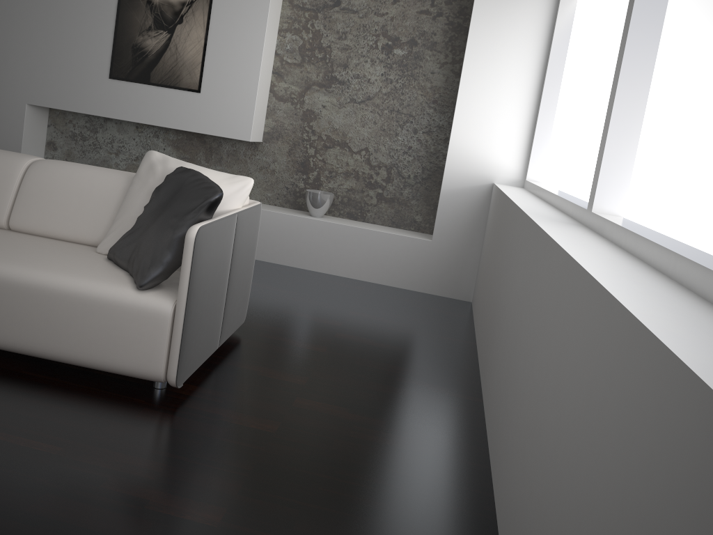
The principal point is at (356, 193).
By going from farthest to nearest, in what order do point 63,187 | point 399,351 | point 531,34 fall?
point 531,34 → point 399,351 → point 63,187

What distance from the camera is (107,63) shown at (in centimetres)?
469

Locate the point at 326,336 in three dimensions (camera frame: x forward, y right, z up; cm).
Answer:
(320, -15, -75)

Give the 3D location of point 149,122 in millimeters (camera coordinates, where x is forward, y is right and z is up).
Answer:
(4679, -1581, 547)

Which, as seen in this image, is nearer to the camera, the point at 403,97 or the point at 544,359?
the point at 544,359

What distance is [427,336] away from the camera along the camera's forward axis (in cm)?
346

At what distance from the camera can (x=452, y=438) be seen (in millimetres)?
2314

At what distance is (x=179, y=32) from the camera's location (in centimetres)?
458

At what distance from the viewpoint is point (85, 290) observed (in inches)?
87.8

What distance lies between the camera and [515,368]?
2.00m

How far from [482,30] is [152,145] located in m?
2.74

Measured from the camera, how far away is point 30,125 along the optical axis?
4.92 m

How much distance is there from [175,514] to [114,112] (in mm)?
3683

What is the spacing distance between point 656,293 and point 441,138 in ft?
11.5

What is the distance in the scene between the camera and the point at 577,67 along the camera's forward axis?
4.17 m

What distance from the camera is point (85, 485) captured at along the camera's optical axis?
170cm

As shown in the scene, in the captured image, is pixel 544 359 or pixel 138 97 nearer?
pixel 544 359

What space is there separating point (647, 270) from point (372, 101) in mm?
3405

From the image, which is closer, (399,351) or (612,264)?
(612,264)

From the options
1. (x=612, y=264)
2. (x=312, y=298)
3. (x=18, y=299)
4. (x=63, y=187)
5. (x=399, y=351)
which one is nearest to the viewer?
(x=612, y=264)

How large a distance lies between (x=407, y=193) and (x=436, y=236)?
1.51 feet

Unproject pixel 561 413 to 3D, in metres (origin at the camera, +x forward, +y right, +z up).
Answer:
(1.30, 0.44, -0.47)

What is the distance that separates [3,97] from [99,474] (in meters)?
4.03
